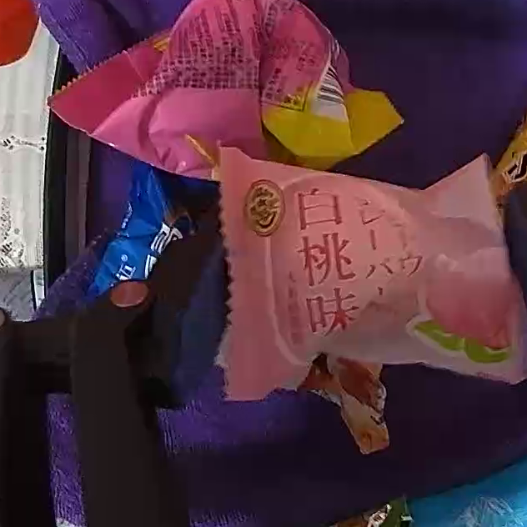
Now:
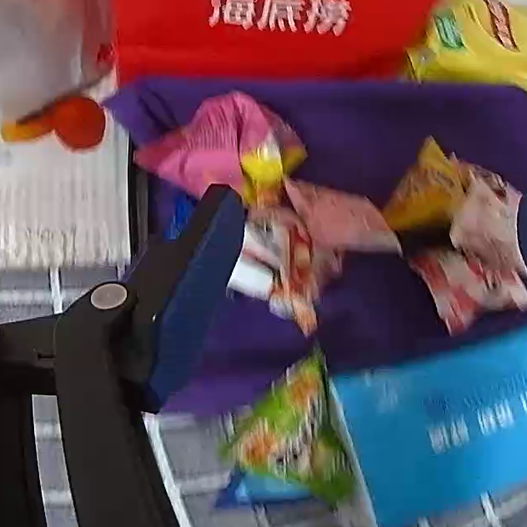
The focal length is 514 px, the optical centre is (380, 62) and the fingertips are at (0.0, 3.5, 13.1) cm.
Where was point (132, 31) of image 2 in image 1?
out of view
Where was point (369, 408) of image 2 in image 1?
out of view
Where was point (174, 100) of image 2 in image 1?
out of view
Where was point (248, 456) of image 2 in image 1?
out of view
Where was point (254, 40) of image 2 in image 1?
out of view
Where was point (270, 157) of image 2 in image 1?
[319, 103]
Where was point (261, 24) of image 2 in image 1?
out of view
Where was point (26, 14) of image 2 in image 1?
out of view
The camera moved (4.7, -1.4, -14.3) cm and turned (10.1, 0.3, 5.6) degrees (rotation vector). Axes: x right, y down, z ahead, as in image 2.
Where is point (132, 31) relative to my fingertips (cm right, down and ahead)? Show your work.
Match in image 1: out of view, so can't triangulate
Estimated depth ≈ 31.4 cm
Right of the camera ≈ -16.6 cm
Down from the camera ≈ -2.1 cm
From the fingertips = (right, down, depth) - fingertips = (-16.6, -2.1, 31.4) - (0.0, 3.5, 13.1) = (-16.6, -5.6, 18.3) cm
Between the fingers? no
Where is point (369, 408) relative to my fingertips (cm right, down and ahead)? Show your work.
Match in image 1: out of view, so can't triangulate
Estimated depth ≈ 20.8 cm
Right of the camera ≈ -0.5 cm
Down from the camera ≈ 16.7 cm
From the fingertips = (right, down, depth) - fingertips = (-0.5, 16.7, 20.8) - (0.0, 3.5, 13.1) = (-0.5, 13.2, 7.7) cm
Between the fingers? no
